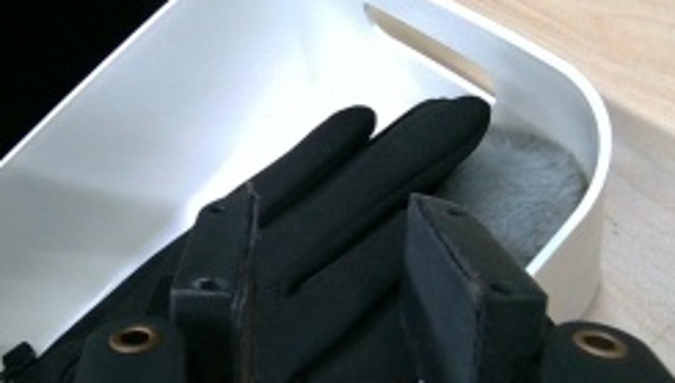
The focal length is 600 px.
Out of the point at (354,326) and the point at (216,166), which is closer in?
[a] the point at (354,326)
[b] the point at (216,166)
a
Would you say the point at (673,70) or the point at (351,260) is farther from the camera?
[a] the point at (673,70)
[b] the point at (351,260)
a
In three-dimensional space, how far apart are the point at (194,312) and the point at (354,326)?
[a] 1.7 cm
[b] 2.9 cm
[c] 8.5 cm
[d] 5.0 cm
c
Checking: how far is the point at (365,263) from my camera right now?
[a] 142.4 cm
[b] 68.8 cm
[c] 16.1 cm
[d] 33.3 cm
c
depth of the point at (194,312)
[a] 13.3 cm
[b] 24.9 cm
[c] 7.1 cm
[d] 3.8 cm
c
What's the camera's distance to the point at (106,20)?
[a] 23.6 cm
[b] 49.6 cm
b
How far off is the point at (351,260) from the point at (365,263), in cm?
0.5 cm
